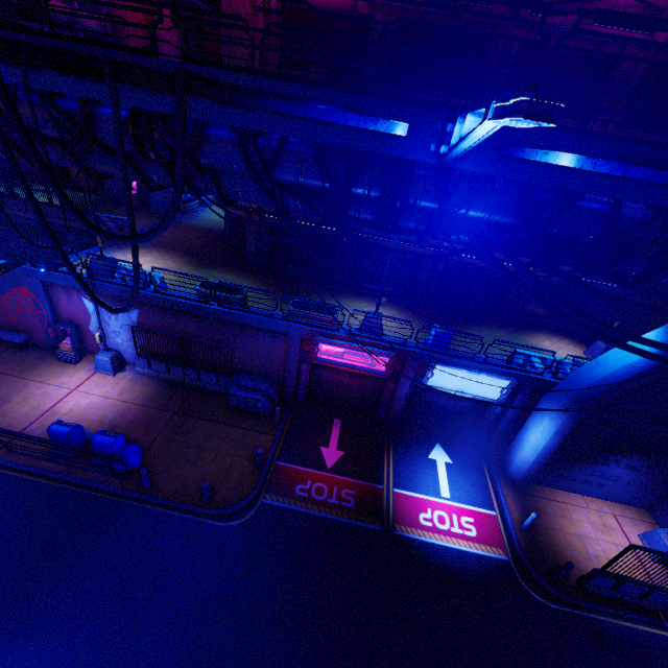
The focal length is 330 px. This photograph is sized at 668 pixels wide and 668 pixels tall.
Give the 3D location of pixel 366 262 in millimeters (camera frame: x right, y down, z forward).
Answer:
(1916, -4168, 19469)

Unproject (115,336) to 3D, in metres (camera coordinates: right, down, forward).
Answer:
(-11.13, 0.13, 17.00)

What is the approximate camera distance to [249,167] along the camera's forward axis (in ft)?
19.7

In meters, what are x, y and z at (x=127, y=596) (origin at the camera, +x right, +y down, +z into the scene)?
(-6.06, 7.72, 9.82)

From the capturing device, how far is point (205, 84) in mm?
3307

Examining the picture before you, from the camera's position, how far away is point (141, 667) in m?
8.66

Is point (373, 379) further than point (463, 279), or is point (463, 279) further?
point (463, 279)

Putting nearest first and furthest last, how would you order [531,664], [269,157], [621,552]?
[269,157], [531,664], [621,552]

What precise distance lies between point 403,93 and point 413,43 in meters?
1.79

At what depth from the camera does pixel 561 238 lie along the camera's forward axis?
7.18 meters

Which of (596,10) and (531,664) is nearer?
(596,10)

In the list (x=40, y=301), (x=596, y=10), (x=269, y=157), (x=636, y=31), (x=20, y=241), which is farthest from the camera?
(x=20, y=241)

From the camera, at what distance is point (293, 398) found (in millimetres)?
17062

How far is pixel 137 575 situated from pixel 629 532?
1881 cm

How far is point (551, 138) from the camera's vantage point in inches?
183

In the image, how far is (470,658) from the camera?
987cm

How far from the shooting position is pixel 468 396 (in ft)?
49.7

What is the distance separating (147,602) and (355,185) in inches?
499

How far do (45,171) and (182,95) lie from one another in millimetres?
1816

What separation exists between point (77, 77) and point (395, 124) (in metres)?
5.39

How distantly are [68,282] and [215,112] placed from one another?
14648 mm

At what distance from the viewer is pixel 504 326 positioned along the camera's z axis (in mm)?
18828

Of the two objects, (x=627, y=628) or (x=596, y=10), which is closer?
(x=596, y=10)
